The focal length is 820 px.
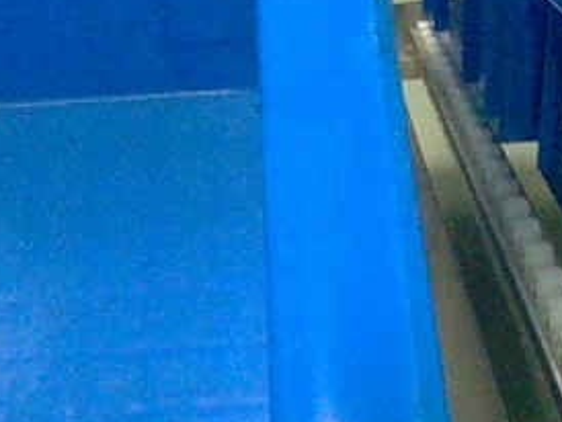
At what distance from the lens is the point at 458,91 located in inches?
31.25

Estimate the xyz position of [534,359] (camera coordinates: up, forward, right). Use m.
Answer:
(-0.100, 0.544, 0.169)

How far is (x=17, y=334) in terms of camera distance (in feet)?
0.871

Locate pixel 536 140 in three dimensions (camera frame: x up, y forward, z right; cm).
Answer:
(5.6, 68.8, 20.8)

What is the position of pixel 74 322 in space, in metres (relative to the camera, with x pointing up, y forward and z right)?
(-0.037, 0.267, -0.068)

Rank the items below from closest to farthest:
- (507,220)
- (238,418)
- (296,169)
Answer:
(296,169) < (238,418) < (507,220)

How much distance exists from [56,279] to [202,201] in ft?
0.185

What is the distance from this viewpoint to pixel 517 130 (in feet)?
2.277

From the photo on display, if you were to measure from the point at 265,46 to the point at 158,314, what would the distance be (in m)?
0.173

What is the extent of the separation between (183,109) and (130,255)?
66mm

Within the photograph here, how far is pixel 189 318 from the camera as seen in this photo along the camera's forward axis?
26.6 centimetres

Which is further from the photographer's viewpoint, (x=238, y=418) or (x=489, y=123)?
(x=489, y=123)

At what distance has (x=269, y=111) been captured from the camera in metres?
0.100

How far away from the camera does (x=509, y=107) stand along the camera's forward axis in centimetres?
69.2

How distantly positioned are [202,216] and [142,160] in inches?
1.29

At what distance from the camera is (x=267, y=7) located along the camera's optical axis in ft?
0.365

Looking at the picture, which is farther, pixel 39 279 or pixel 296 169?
pixel 39 279

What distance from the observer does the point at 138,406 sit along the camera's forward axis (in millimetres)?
248

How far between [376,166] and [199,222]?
196mm

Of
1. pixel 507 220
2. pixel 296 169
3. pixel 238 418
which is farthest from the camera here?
pixel 507 220

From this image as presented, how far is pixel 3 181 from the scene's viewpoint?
0.300 meters
